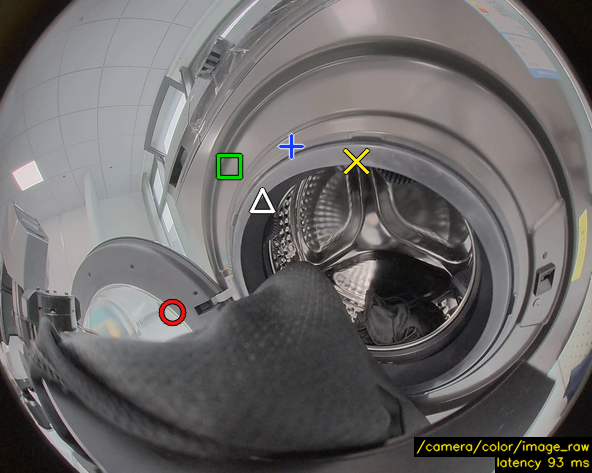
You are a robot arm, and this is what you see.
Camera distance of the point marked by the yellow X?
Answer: 9 centimeters
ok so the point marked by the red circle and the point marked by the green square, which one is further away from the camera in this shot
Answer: the point marked by the red circle
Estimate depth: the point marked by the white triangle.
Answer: 16 centimeters
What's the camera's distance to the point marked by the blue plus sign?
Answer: 12 centimeters
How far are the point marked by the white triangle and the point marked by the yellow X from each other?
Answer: 10 centimeters
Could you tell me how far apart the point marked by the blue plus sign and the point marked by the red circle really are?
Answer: 31 centimeters
